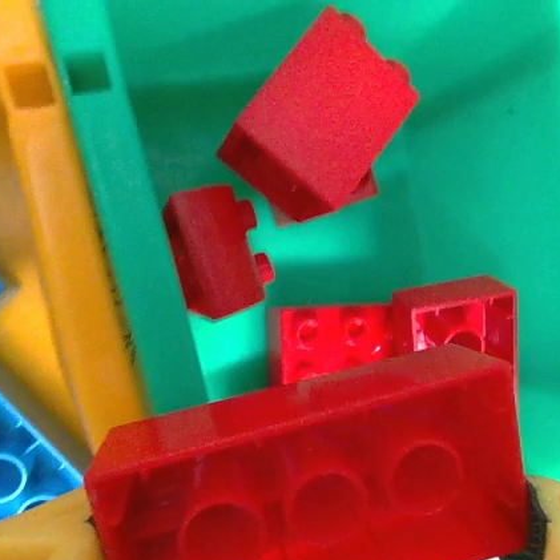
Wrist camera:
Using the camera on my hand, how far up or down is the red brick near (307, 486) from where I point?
Just 2 centimetres up.
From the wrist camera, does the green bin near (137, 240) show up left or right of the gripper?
It's left for the green bin near (137, 240).
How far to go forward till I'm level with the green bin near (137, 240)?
Roughly 2 centimetres.
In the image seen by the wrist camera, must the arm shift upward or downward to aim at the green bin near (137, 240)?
Go up.
